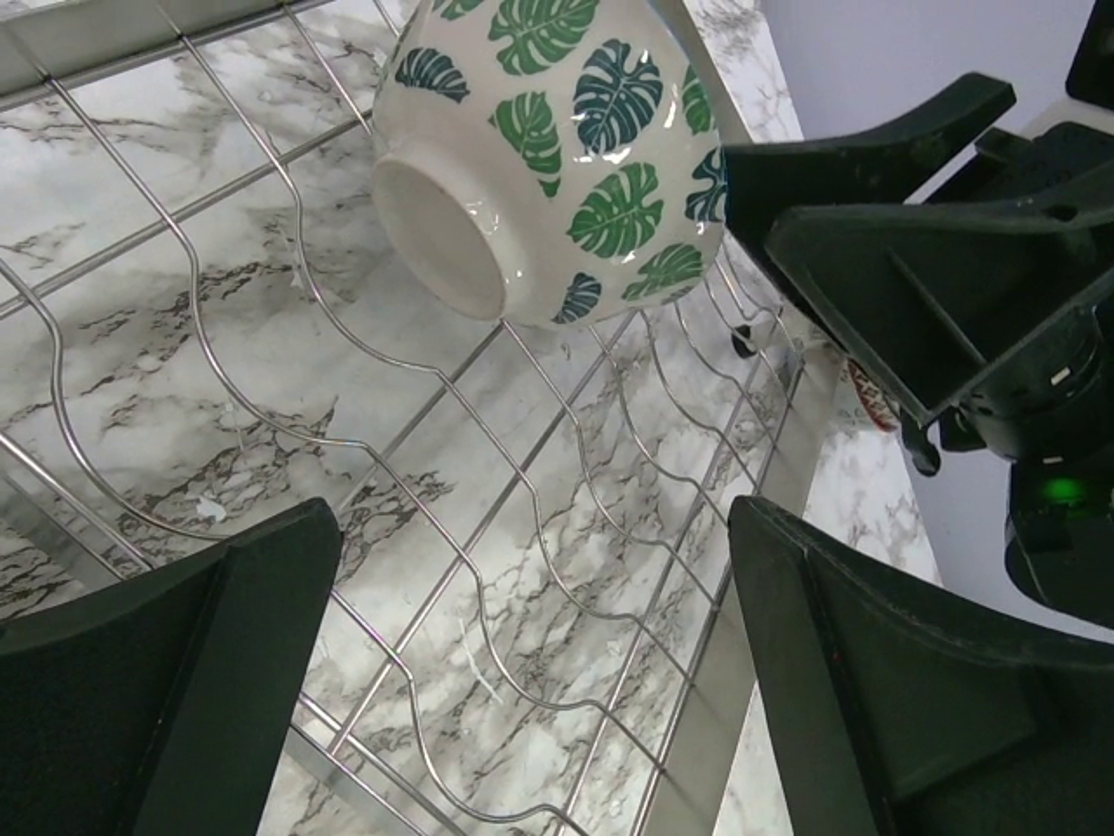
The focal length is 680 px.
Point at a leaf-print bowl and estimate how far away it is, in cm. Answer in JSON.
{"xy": [550, 178], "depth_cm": 16.3}
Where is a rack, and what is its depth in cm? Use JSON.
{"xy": [524, 483], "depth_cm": 30.2}
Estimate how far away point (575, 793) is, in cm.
28.2
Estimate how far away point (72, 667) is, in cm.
6.9
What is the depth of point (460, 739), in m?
0.251
